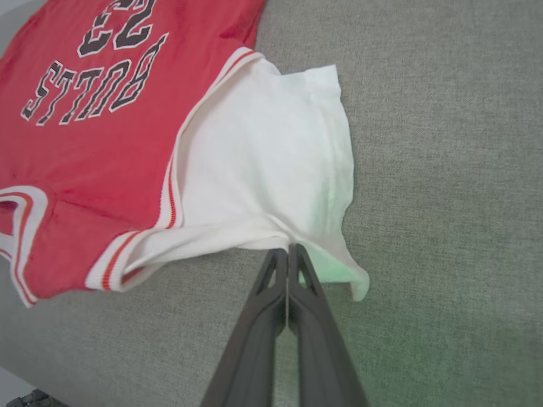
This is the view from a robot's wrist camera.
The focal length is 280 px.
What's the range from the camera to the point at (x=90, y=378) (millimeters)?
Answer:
About 183 millimeters
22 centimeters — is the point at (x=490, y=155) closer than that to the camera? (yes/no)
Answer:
Yes
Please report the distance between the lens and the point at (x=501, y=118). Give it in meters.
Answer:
About 0.138 meters
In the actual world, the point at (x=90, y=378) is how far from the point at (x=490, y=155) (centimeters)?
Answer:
About 27.0 centimeters
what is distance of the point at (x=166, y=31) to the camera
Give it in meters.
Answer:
About 0.222 meters
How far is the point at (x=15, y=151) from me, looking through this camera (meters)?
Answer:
About 0.244 meters
